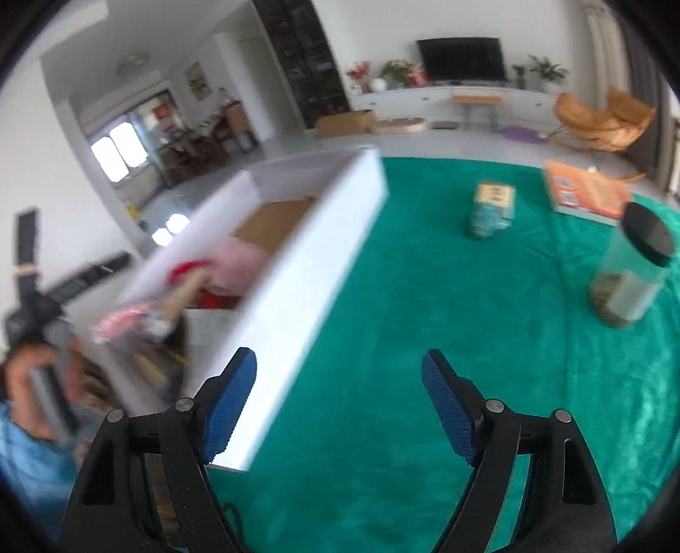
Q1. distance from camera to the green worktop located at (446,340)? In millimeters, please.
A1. 236 millimeters

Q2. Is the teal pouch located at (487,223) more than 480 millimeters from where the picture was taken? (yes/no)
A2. No

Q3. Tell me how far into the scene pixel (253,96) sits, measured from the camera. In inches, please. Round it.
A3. 134 inches

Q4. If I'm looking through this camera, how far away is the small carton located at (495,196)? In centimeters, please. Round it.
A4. 33 centimeters

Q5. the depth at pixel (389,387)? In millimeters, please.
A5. 224 millimeters

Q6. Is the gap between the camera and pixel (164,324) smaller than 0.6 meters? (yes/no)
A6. Yes

